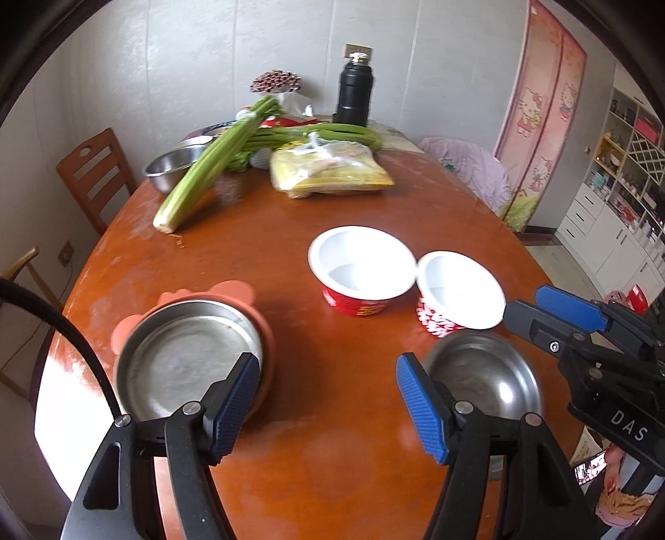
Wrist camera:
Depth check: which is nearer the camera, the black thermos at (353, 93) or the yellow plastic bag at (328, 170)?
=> yellow plastic bag
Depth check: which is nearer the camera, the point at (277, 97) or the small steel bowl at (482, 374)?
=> small steel bowl at (482, 374)
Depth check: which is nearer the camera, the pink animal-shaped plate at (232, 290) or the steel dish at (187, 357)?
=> steel dish
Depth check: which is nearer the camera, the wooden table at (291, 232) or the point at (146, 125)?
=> wooden table at (291, 232)
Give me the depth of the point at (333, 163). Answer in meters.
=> 0.416
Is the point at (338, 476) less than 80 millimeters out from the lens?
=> no
